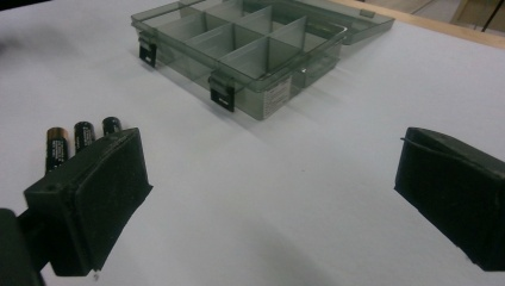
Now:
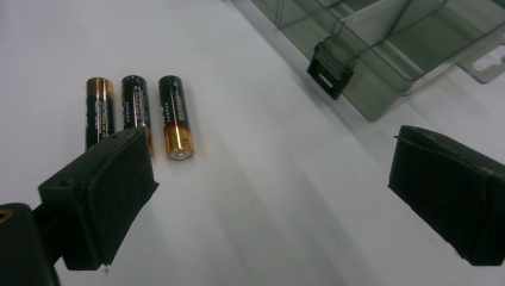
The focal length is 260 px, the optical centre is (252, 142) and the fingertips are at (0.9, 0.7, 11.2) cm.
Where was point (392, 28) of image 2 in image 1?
[267, 64]
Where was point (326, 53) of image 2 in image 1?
[215, 81]
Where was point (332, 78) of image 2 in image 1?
[224, 96]
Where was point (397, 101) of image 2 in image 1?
[264, 98]
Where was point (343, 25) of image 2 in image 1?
[220, 63]
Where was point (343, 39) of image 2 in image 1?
[223, 71]
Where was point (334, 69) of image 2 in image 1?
[222, 90]
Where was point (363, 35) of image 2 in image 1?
[244, 70]
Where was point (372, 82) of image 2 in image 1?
[251, 94]
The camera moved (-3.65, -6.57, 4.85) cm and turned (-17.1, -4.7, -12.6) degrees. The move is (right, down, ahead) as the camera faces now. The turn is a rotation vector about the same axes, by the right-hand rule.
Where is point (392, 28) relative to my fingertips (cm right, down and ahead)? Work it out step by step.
In image 1: (267, 64)
Lens distortion: small
Corrected for the turn = (267, 64) rotated by (17.1, 4.7, 12.6) degrees = (321, -24)
Disparity in x = 321 - 392 = -71 px
Pixels from centre = 321 - 252 = 69 px
Depth = (focal length × move right - pixels from centre × move ahead) / disparity = (260 × (-3.65) - 69 × 4.85) / (-71) = (-949 - 334.65) / (-71) = -1283.65 / (-71) = 18.1 cm
Right of the camera ≈ 9.9 cm
Down from the camera ≈ -8.0 cm
Offset = (right, down, depth) - fingertips = (9.9, -8.0, 18.1) - (0.9, 0.7, 11.2) = (9.0, -8.7, 6.9) cm
Between the fingers? no
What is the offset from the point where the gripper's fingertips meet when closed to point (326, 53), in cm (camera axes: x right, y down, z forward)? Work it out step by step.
In image 1: (215, 81)
Lens distortion: small
Corrected for the turn = (215, 81) rotated by (17.1, 4.7, 12.6) degrees = (258, -14)
Disparity in x = 258 - 326 = -68 px
Pixels from centre = 258 - 252 = 6 px
Depth = (focal length × move right - pixels from centre × move ahead) / disparity = (260 × (-3.65) - 6 × 4.85) / (-68) = (-949 - 29.1) / (-68) = -978.1 / (-68) = 14.4 cm
Right of the camera = (x - centre x) × depth / focal length = (326 - 252) × 14.4 / 260 = 4.1 cm
Down from the camera = (y - centre y) × depth / focal length = (53 - 142) × 14.4 / 260 = -4.9 cm
Offset = (right, down, depth) - fingertips = (4.1, -4.9, 14.4) - (0.9, 0.7, 11.2) = (3.2, -5.6, 3.2) cm
Between the fingers? no
